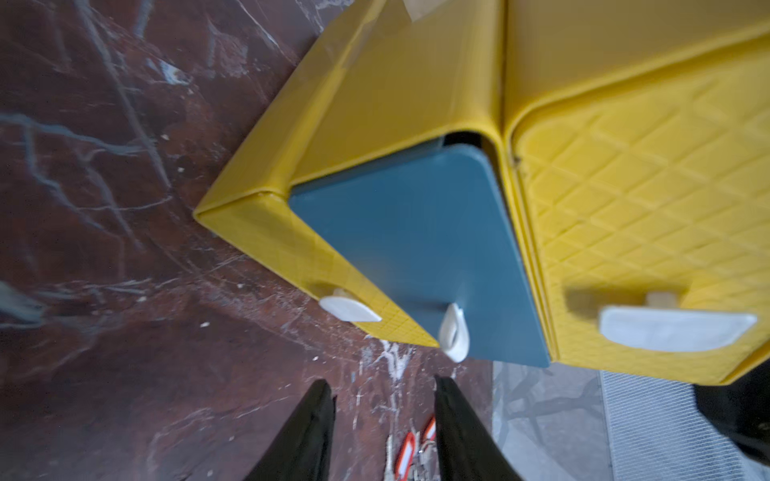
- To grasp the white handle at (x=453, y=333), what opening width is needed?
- 1.5 centimetres
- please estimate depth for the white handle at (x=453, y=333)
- 12.7 centimetres
